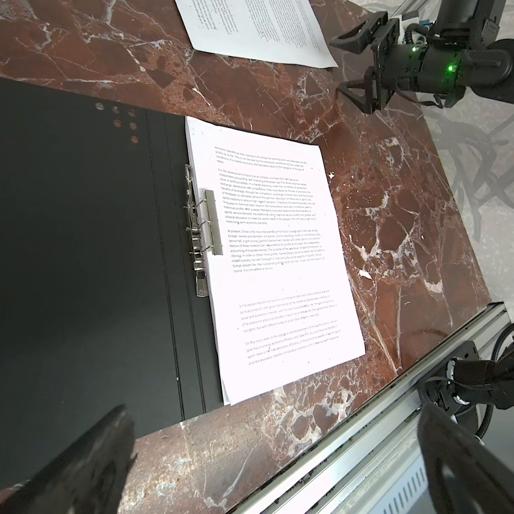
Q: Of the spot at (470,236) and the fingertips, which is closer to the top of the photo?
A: the spot at (470,236)
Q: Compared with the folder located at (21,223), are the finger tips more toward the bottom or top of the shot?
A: bottom
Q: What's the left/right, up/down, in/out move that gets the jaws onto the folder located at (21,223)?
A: 8.1 inches to the left, then 0.2 inches up, then 6.5 inches forward
